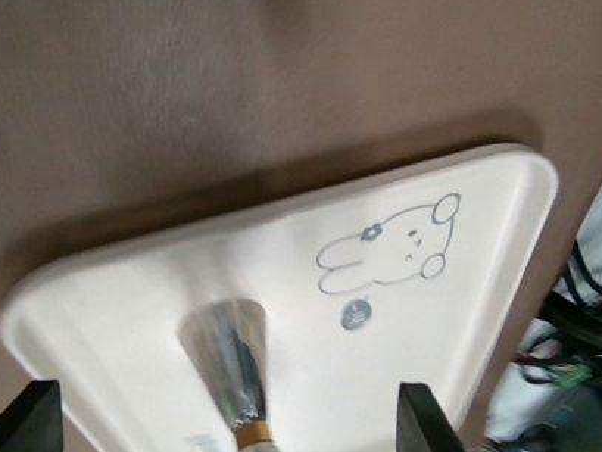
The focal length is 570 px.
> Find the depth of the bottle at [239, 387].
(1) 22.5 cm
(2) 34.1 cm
(1) 22.5 cm
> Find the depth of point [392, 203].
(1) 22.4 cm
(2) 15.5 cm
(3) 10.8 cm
(1) 22.4 cm
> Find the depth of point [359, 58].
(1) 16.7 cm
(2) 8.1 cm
(1) 16.7 cm
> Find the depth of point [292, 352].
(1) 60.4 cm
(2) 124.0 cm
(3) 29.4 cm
(3) 29.4 cm
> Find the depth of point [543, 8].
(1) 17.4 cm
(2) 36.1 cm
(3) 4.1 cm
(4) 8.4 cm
(1) 17.4 cm
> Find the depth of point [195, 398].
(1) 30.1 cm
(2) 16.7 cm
(1) 30.1 cm
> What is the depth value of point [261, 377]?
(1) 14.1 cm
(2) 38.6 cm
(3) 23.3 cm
(3) 23.3 cm
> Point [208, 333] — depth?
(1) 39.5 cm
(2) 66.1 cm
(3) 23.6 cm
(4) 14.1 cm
(3) 23.6 cm
